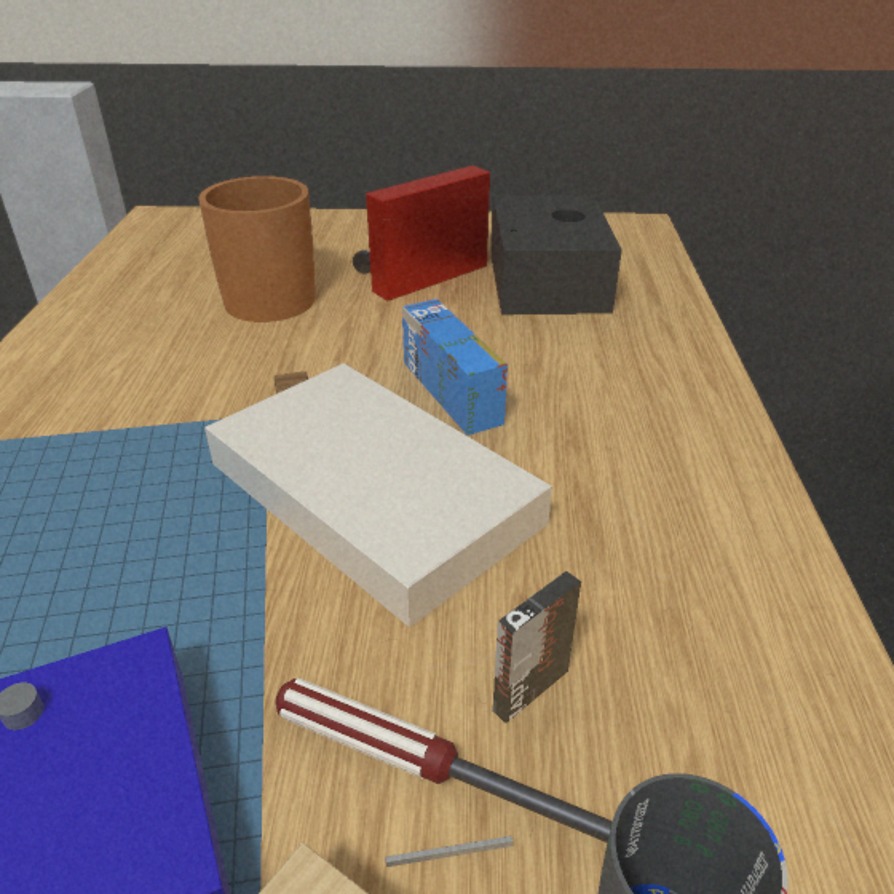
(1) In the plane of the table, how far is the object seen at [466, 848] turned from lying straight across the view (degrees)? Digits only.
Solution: 9
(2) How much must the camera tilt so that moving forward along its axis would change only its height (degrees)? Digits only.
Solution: 53
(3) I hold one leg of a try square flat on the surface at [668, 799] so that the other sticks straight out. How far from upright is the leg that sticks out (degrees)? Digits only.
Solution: 90
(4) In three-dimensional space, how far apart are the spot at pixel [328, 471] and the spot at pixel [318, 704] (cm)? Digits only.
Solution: 13.4
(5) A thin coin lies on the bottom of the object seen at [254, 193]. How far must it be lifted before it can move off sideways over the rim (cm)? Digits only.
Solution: 7.8
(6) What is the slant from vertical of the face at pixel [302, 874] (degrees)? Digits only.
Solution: 90
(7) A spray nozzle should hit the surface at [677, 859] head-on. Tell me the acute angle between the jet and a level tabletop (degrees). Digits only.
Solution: 3
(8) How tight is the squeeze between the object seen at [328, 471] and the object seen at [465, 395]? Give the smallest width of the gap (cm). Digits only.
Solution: 2.7
